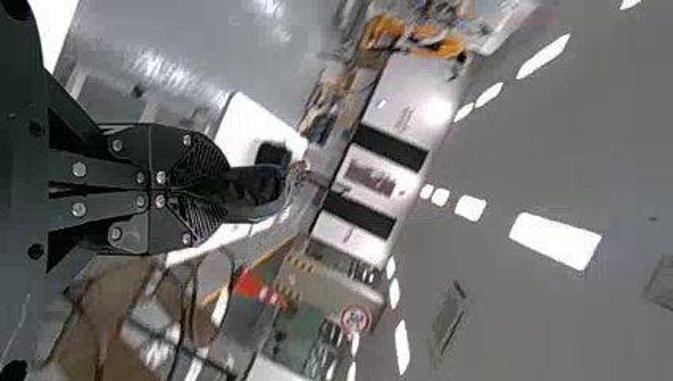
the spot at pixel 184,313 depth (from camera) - 1.64 m.
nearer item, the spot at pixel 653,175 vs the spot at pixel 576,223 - The spot at pixel 653,175.
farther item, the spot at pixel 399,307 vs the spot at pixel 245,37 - The spot at pixel 399,307.
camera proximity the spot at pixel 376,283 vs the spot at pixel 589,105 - The spot at pixel 589,105.
